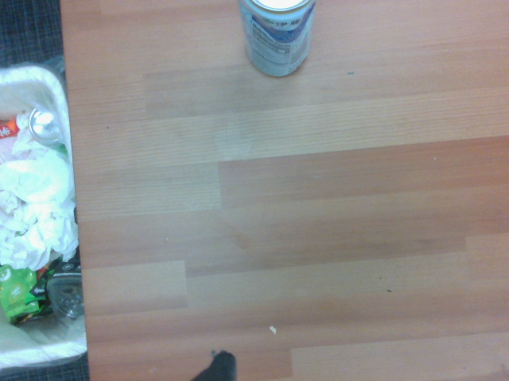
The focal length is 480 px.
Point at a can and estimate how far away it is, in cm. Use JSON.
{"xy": [277, 35], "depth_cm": 34.7}
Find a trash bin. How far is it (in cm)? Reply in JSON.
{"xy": [39, 351], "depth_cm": 91.2}
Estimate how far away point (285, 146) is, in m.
0.45
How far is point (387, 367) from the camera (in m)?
0.43
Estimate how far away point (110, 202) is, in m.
0.45
